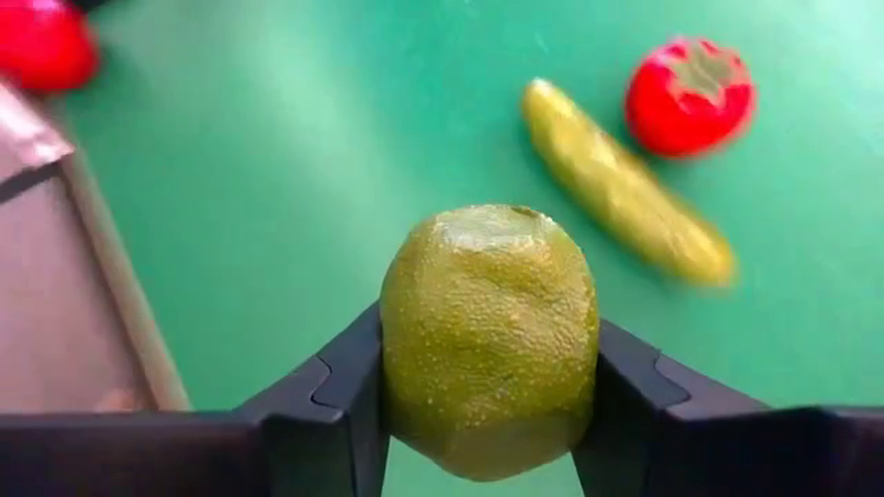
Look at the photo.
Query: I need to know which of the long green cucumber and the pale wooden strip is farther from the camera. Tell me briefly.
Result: Probably the pale wooden strip.
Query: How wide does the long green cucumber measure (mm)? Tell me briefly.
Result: That'd be about 43 mm.
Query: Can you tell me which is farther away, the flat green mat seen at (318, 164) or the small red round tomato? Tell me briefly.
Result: The flat green mat is the farther one.
